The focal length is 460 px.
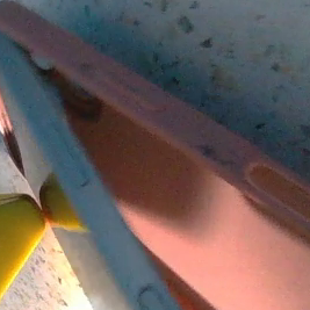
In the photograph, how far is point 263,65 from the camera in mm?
111

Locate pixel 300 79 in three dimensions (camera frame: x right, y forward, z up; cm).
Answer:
(3.1, 10.6, 1.6)

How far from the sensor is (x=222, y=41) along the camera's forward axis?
115 mm

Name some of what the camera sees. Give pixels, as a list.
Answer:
- case (217, 221)

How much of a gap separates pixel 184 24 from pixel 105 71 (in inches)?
0.94

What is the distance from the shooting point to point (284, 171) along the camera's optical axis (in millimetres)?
106

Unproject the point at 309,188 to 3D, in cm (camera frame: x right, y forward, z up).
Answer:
(3.3, 10.4, -0.8)

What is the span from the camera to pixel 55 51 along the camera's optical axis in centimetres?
11.5

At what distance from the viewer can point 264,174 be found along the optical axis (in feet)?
0.340

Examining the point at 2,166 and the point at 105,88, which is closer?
the point at 105,88

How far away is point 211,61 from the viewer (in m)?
0.118

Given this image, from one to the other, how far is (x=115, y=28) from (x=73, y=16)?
0.018m

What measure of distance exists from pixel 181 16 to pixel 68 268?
0.376 ft

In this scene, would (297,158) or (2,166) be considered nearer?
(297,158)

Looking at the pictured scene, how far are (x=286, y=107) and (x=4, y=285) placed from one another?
0.327ft

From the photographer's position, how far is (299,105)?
0.354ft

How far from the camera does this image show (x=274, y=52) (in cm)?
10.8
